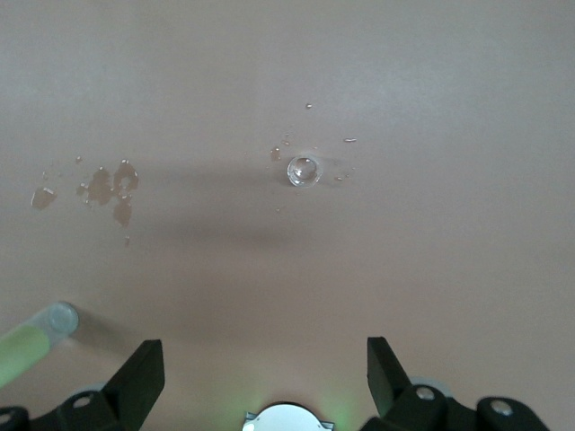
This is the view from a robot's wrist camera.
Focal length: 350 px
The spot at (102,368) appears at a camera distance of 73.3 cm.
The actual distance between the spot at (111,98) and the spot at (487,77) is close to 61.5 cm.
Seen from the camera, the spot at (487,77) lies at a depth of 53.4 cm.
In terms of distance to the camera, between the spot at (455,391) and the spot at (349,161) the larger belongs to the spot at (455,391).
